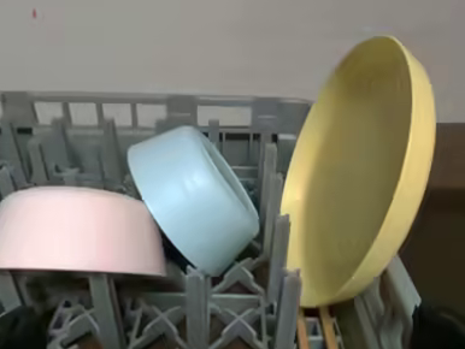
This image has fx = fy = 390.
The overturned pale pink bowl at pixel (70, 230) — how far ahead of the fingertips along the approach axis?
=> roughly 108 mm
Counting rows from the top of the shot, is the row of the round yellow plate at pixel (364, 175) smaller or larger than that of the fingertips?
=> smaller
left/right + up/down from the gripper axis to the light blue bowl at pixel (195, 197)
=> left: 17 mm, then down: 43 mm
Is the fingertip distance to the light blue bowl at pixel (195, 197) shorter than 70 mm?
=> no
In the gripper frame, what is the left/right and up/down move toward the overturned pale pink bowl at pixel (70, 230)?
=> left: 82 mm, then down: 42 mm
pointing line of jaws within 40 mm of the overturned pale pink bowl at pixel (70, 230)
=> no
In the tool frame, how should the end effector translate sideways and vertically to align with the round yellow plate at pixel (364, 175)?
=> right: 98 mm, then down: 40 mm
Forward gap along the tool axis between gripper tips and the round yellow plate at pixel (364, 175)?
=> roughly 175 mm
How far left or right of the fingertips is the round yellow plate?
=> right: 98 mm
